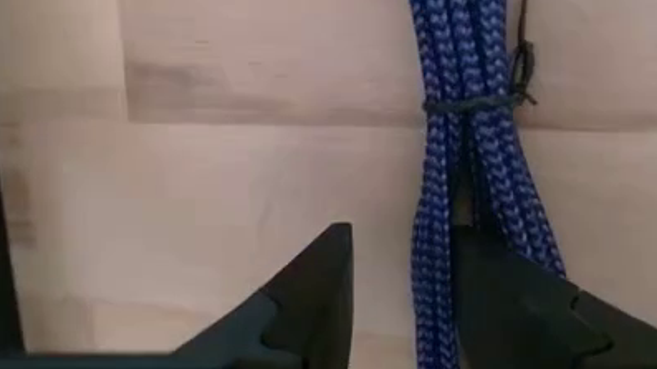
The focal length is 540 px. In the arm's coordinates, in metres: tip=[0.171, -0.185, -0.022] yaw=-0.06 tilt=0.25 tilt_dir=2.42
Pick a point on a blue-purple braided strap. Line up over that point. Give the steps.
Blue-purple braided strap: at (492, 45)
Spot straight below the gripper: (408, 250)
Gap right in the image ≈ 0.015 m
Gap up in the image ≈ 0.041 m
Image right, in the arm's axes = (cos(yaw), sin(yaw)) = (cos(-0.06), sin(-0.06)) = (0.998, -0.060)
Image up, in the arm's axes = (-sin(yaw), cos(yaw)) = (0.060, 0.998)
Move = gap right × image right + gap up × image up = 0.015 × (0.998, -0.060) + 0.041 × (0.060, 0.998) = (0.017, 0.040) m
Target = tip + move = (0.171, -0.185) + (0.017, 0.040) = (0.188, -0.145) m
Length of the move = √(0.017² + 0.040²) = 0.043 m
Lined up before moving (within 0.02 m)? 0.043 ≥ 0.02, so no
